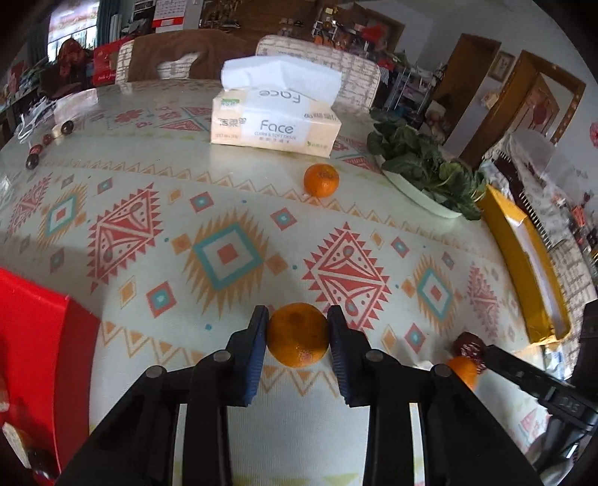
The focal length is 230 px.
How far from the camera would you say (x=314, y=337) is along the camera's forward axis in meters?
0.108

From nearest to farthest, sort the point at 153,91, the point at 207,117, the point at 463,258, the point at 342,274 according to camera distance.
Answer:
the point at 342,274 → the point at 463,258 → the point at 207,117 → the point at 153,91

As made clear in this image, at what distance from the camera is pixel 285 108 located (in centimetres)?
20.2

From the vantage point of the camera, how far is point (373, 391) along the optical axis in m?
0.066

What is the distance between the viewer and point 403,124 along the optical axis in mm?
279

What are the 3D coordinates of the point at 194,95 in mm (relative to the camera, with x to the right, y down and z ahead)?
(-187, -280, 310)

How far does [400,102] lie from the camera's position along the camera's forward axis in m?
2.825

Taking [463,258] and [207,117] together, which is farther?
[207,117]

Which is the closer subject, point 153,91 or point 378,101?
point 153,91

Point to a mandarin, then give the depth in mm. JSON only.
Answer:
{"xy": [298, 335], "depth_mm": 107}

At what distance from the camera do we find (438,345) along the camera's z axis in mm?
154

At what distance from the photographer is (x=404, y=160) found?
240 millimetres

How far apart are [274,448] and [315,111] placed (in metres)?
0.289

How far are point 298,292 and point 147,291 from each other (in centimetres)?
10.2

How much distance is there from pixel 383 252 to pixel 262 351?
13.9 centimetres

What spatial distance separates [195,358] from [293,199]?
0.498 ft

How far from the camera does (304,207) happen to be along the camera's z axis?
0.659 ft

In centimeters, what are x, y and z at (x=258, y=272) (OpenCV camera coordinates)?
(-2.7, 1.4, 15.4)
